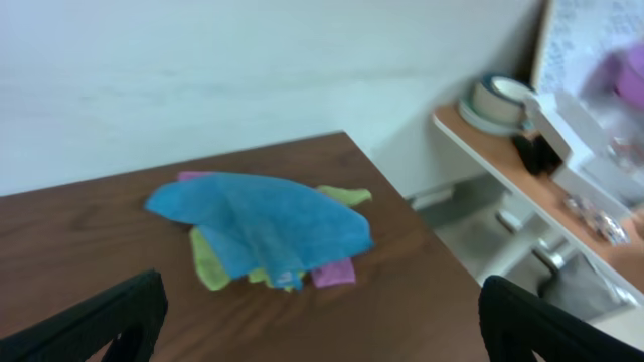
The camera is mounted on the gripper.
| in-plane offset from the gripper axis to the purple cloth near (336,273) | Right by 2.5 cm, down by 26.8 cm. |
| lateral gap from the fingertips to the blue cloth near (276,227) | Left by 6.5 cm. |
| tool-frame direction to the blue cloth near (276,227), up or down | Down. |
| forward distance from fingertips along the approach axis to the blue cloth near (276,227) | 33.3 cm. |
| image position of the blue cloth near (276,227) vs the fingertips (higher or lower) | Higher. |
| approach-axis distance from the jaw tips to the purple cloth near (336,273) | 32.6 cm. |
